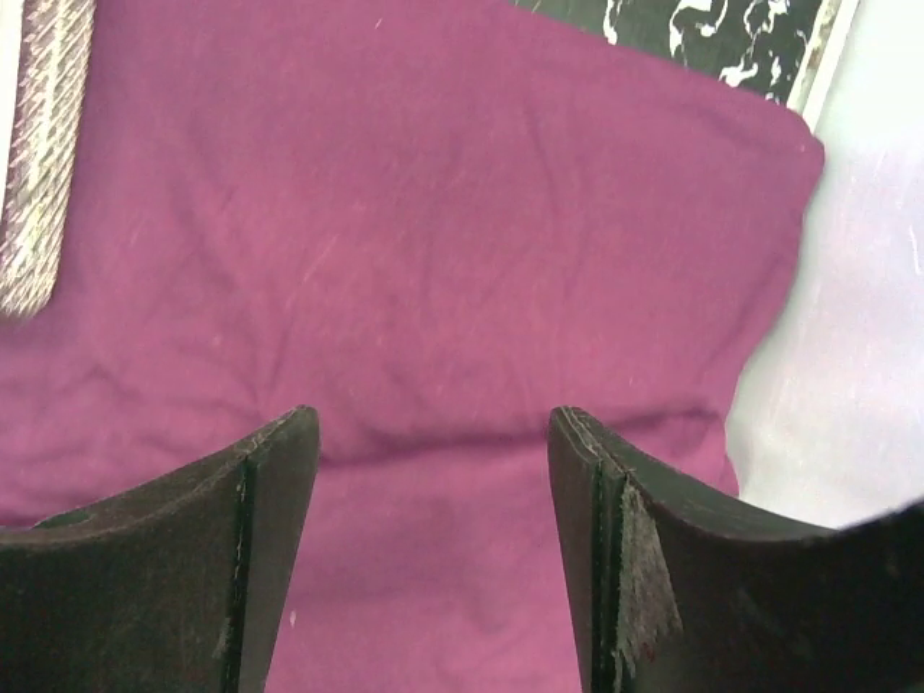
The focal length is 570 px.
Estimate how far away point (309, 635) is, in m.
0.332
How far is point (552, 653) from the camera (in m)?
0.355
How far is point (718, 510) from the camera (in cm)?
7.7
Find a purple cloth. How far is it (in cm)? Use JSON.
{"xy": [430, 223], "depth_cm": 30.7}
